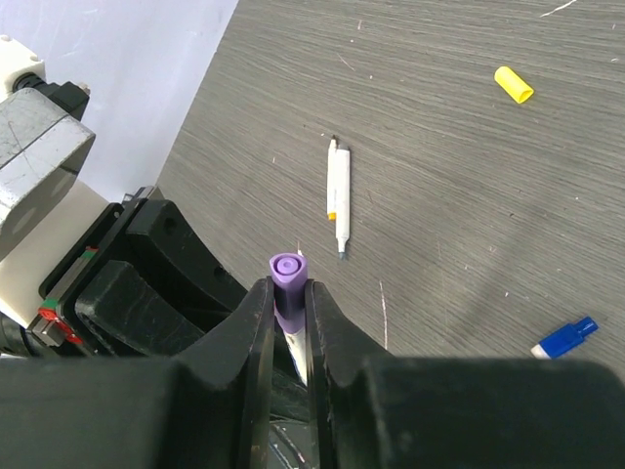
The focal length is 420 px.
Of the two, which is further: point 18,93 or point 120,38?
point 120,38

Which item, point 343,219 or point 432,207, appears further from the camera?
point 343,219

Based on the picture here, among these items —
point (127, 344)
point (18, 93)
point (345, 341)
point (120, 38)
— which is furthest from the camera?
point (120, 38)

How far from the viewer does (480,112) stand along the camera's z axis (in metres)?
0.338

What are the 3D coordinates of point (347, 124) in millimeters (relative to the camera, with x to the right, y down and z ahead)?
(34, -109, 422)

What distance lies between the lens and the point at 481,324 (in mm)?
306

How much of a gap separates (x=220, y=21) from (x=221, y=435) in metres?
0.660

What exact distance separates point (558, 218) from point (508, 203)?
0.034m

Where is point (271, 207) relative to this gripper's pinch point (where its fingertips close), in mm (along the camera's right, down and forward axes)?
(-36, -49, 318)

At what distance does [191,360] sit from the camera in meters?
0.079

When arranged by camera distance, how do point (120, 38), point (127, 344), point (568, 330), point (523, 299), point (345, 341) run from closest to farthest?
1. point (345, 341)
2. point (127, 344)
3. point (568, 330)
4. point (523, 299)
5. point (120, 38)

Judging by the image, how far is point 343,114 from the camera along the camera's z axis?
0.428 meters

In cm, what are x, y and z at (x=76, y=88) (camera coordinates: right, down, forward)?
(-8.0, -5.0, 14.1)

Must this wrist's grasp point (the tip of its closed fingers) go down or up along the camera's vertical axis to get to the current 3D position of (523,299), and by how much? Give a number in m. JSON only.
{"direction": "down", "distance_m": 0.025}

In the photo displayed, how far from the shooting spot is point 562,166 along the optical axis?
294 millimetres

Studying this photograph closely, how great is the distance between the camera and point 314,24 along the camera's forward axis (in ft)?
1.573

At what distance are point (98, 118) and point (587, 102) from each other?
0.590 meters

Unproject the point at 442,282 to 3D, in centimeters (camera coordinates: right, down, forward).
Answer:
(10.1, 3.8, 33.1)

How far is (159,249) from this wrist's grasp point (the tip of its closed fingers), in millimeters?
54

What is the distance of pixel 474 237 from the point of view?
32.2 centimetres

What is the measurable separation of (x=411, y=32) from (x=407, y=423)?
1.380ft

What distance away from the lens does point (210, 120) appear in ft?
1.892

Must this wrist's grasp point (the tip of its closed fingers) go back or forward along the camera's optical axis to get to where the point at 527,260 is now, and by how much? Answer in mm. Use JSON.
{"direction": "forward", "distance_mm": 147}

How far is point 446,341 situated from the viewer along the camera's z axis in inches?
12.58

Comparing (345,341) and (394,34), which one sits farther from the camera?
(394,34)

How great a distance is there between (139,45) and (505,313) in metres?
0.578

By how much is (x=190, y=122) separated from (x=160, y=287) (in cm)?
48.9
